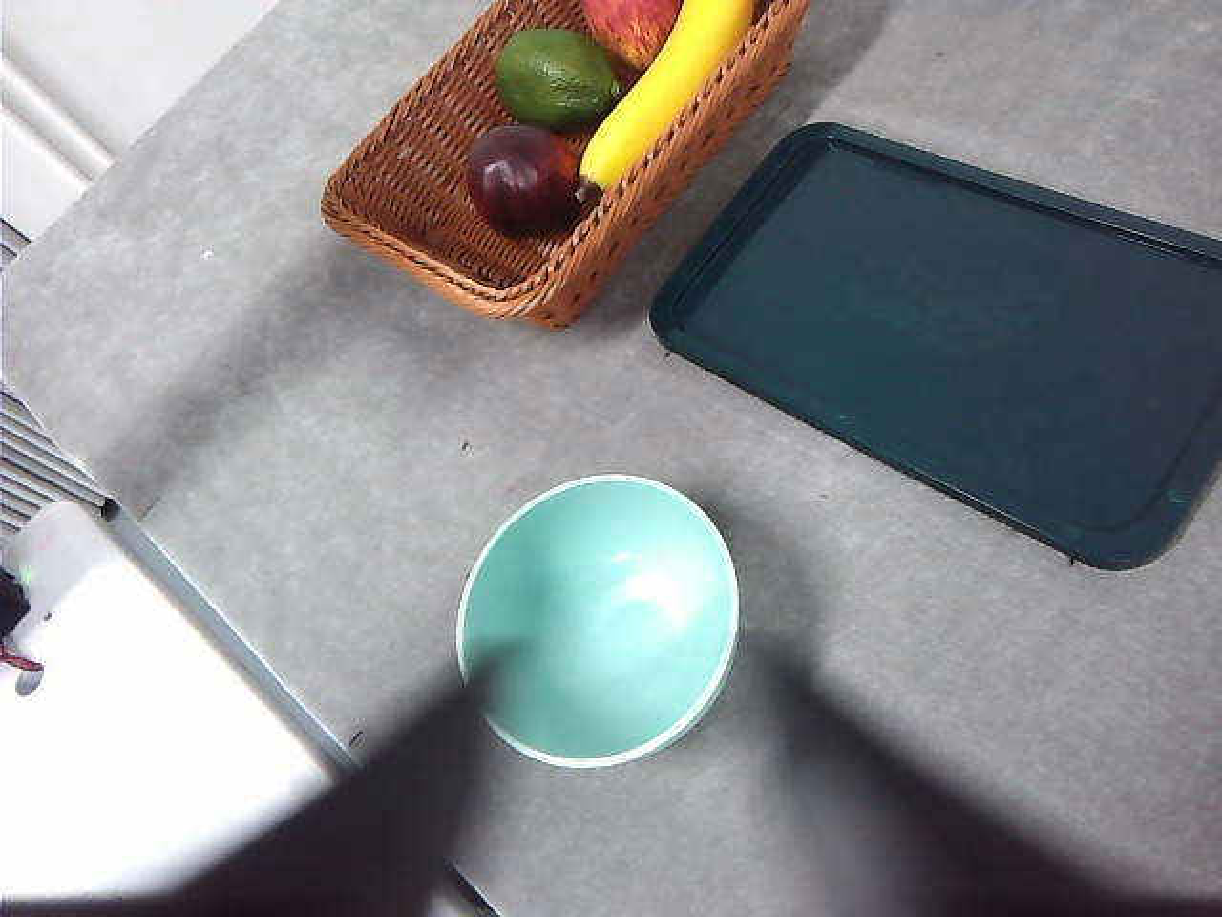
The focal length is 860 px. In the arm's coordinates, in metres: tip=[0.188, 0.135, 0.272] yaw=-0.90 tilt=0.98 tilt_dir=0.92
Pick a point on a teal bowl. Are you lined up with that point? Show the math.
Teal bowl: at (600, 600)
Spot straight below the gripper: (851, 872)
Gap right in the picture ≈ -0.098 m
Gap up in the picture ≈ 0.116 m
Picture right, in the arm's axes = (cos(yaw), sin(yaw)) = (cos(-0.90), sin(-0.90)) = (0.622, -0.783)
Picture up, in the arm's axes = (-sin(yaw), cos(yaw)) = (0.783, 0.622)
Move = gap right × picture right + gap up × picture up = -0.098 × (0.622, -0.783) + 0.116 × (0.783, 0.622) = (0.030, 0.149) m
New position = tip + move = (0.188, 0.135) + (0.030, 0.149) = (0.218, 0.284) m
Distance to move = √(0.030² + 0.149²) = 0.152 m
Lined up (within 0.02 m)? 0.152 ≥ 0.02, so no
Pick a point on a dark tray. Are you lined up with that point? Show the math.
Dark tray: at (1007, 339)
Spot straight below the gripper: (851, 872)
Gap right in the picture ≈ 0.100 m
Gap up in the picture ≈ 0.218 m
Picture right, in the arm's axes = (cos(yaw), sin(yaw)) = (cos(-0.90), sin(-0.90)) = (0.622, -0.783)
Picture up, in the arm's axes = (-sin(yaw), cos(yaw)) = (0.783, 0.622)
Move = gap right × picture right + gap up × picture up = 0.100 × (0.622, -0.783) + 0.218 × (0.783, 0.622) = (0.233, 0.057) m
New position = tip + move = (0.188, 0.135) + (0.233, 0.057) = (0.421, 0.192) m
Distance to move = √(0.233² + 0.057²) = 0.240 m
Lined up (within 0.02 m)? 0.240 ≥ 0.02, so no
